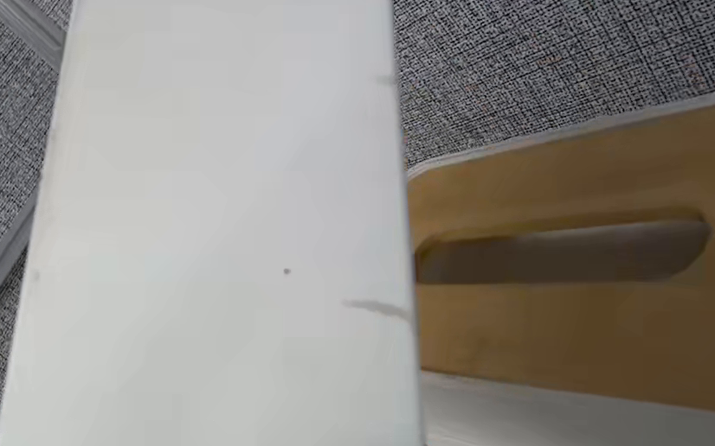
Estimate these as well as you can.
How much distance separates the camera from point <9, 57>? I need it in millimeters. 744 mm
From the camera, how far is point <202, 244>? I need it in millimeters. 83 mm
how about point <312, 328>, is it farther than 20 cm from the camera no
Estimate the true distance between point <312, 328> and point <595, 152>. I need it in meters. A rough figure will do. 0.22 m
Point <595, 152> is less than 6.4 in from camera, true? no
